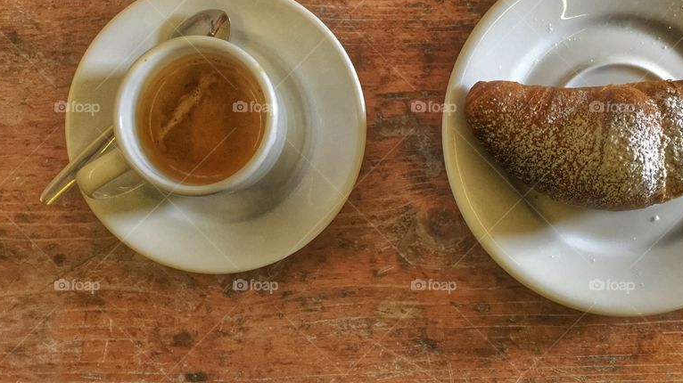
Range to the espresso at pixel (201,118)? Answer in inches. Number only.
13.3
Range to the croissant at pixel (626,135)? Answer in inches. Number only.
13.4
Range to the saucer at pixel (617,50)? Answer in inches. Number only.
14.7
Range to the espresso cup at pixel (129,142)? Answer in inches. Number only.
12.5
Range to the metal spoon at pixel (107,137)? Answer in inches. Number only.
13.6
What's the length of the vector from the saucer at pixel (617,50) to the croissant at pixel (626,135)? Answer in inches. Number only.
1.9
